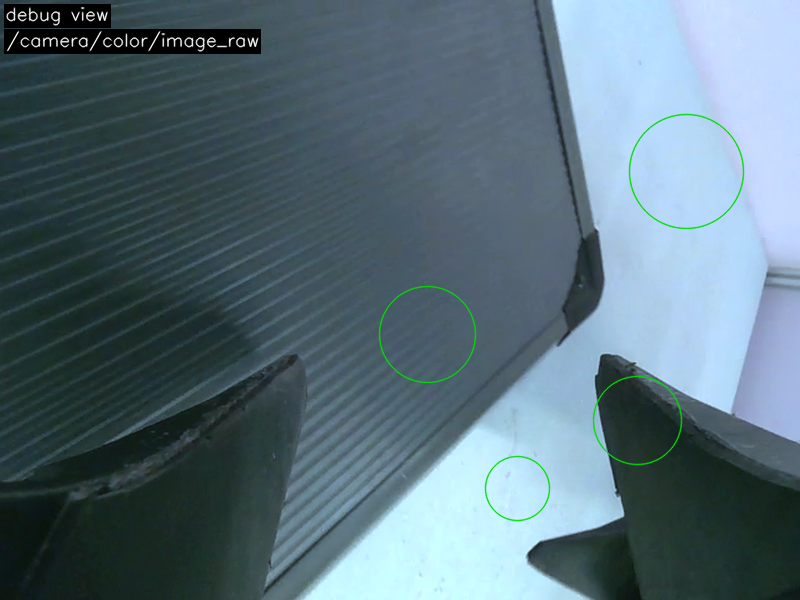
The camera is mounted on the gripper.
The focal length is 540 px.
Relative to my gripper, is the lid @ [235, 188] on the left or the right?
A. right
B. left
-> B
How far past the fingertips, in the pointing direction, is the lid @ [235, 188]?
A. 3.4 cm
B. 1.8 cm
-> A
